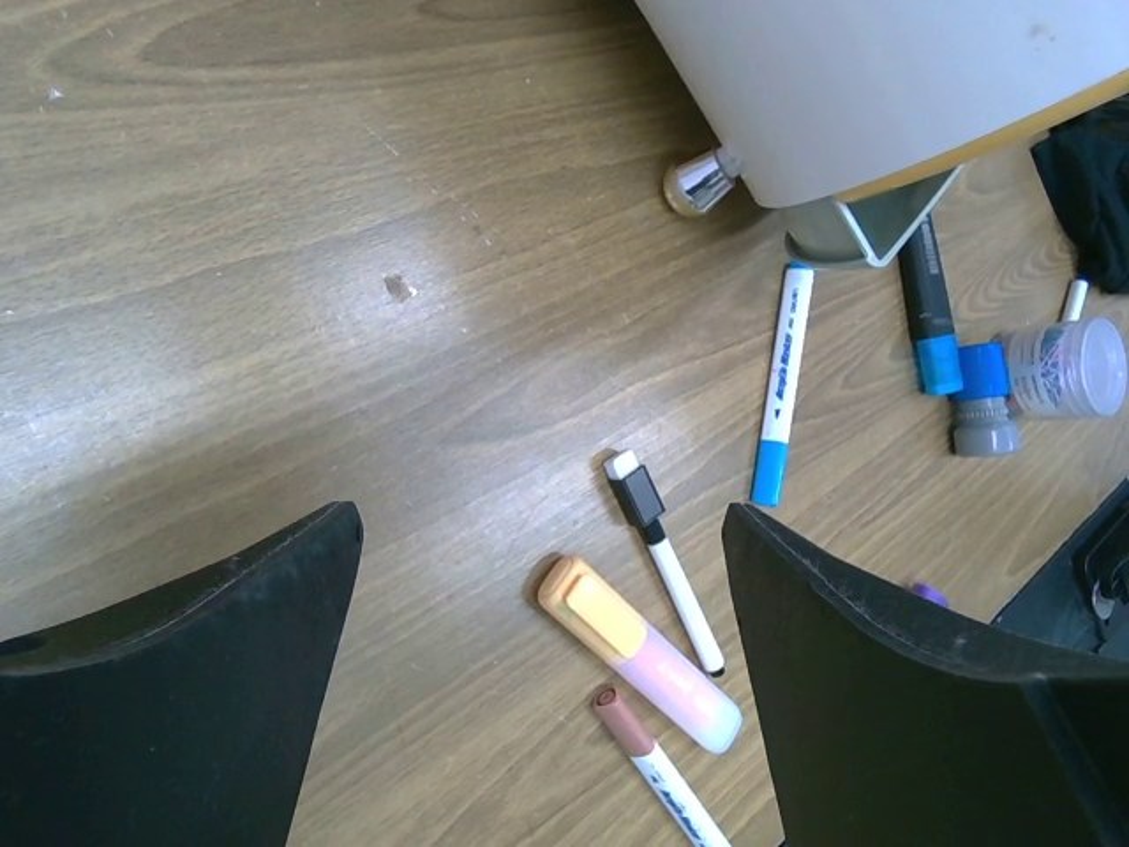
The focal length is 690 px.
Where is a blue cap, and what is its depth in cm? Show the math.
Position in the image: (939, 362)
Opposite edges: (935, 338), (942, 394)
Size in pixels = sqrt((942 - 935)^2 + (394 - 338)^2) = 56 px
True size: about 3.2 cm
Distance from the camera = focal length * true size / size in pixels = 690 * 3.2 / 56 = 39.4 cm
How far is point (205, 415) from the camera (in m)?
0.212
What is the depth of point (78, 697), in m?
0.065
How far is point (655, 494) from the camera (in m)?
0.283
